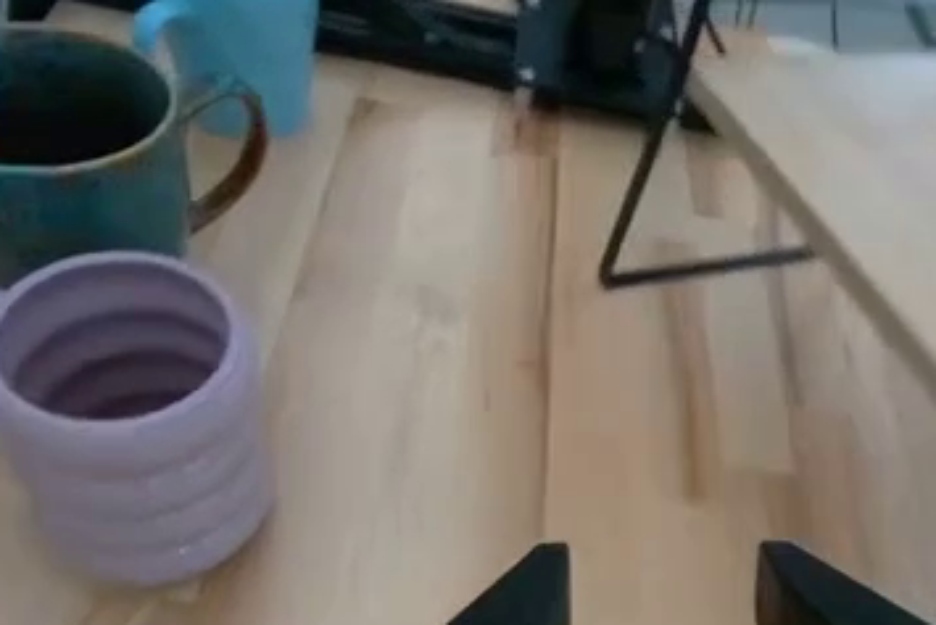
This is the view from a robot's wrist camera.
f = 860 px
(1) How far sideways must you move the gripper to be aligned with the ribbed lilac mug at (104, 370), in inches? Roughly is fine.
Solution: Left 8 in.
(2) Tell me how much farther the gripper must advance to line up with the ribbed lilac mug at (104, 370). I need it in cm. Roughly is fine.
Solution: 22 cm.
